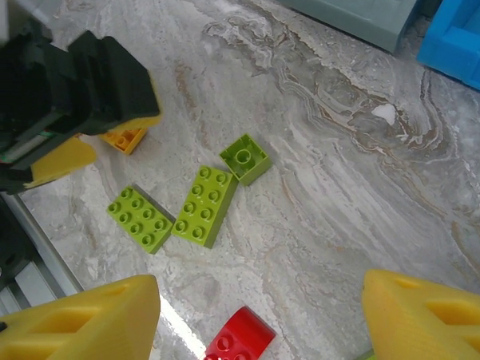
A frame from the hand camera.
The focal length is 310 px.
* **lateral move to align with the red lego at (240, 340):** 12 mm to the left.
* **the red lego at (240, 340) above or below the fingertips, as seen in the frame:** Below.
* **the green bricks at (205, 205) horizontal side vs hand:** Left.
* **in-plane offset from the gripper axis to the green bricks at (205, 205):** 42 mm to the left / 65 mm down.
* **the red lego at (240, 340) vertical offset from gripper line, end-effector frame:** 127 mm down.
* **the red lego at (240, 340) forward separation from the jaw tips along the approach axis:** 74 mm.
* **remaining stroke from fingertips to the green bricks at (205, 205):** 150 mm.
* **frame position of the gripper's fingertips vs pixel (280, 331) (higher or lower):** Higher.
